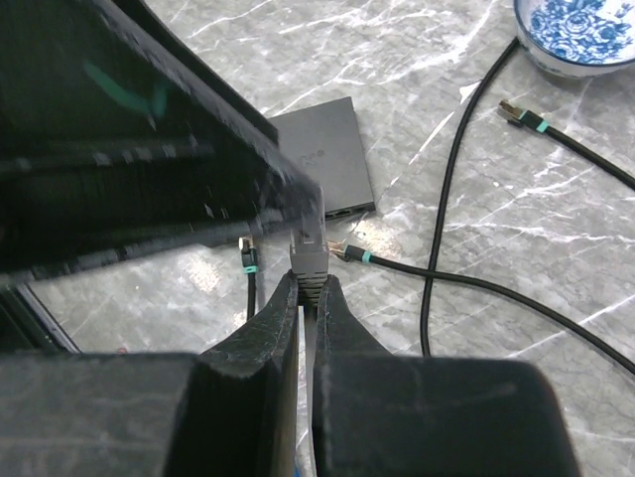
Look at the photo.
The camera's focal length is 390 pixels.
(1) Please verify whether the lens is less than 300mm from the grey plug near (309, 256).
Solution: Yes.
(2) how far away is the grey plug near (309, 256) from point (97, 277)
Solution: Approximately 329mm.
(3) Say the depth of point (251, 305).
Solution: Approximately 329mm.
